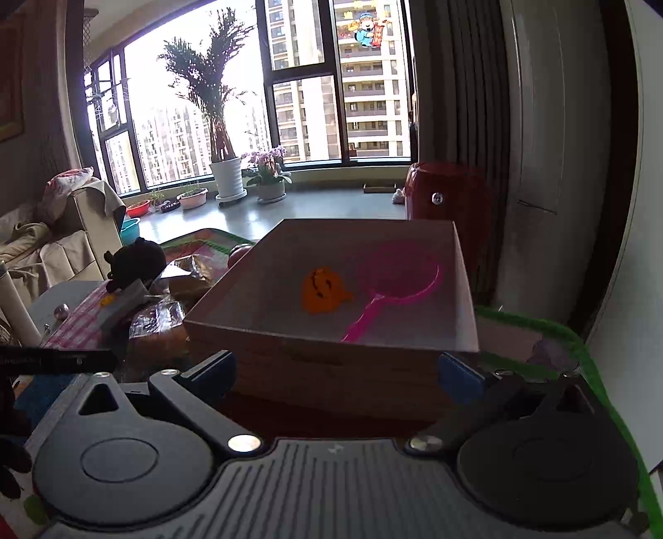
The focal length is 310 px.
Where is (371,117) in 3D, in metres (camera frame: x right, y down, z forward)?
(0.322, -1.526, 2.567)

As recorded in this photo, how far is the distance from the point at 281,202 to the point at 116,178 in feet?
9.121

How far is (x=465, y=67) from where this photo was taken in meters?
0.774

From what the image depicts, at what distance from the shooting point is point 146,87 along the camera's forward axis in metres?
2.588

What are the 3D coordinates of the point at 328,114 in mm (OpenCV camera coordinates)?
(-75, -1585, 2623)

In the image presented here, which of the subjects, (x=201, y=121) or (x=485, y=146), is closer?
(x=485, y=146)

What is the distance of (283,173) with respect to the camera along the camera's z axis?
273.2 cm

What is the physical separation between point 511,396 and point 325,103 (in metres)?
3.020

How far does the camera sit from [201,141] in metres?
2.904

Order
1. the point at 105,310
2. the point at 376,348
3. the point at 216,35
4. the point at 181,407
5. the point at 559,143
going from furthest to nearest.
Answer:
the point at 216,35, the point at 559,143, the point at 105,310, the point at 376,348, the point at 181,407

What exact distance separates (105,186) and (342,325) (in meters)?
1.815

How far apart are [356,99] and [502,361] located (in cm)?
286.8

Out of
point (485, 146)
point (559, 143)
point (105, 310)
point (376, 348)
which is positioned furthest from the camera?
point (485, 146)

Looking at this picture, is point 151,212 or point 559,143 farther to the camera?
point 151,212

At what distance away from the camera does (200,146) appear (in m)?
2.943

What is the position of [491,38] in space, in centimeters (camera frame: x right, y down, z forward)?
(50.7, -80.0, 68.1)

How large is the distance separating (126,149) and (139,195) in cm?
67.6

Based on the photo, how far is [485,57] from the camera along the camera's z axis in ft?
2.389

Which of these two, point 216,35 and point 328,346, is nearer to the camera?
point 328,346

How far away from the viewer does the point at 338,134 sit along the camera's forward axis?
2.720 m

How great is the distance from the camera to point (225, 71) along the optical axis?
2.439m

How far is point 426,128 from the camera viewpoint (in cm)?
93.6

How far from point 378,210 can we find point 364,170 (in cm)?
73.3
